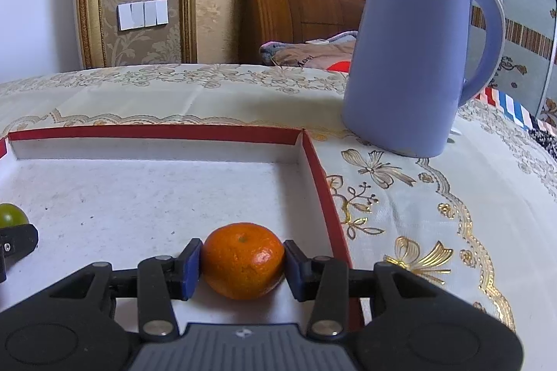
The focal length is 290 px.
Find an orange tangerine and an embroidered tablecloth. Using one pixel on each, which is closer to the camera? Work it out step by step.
Orange tangerine: at (244, 265), depth ≈ 11.7 cm
Embroidered tablecloth: at (424, 209), depth ≈ 20.9 cm
Depths: 11.7 < 20.9
Answer: orange tangerine
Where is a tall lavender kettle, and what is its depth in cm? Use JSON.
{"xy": [411, 58], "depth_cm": 24.0}
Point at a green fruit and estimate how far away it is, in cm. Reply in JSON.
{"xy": [9, 215], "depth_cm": 15.1}
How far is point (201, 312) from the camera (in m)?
0.141
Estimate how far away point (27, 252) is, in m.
0.158
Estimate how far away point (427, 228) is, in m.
0.191
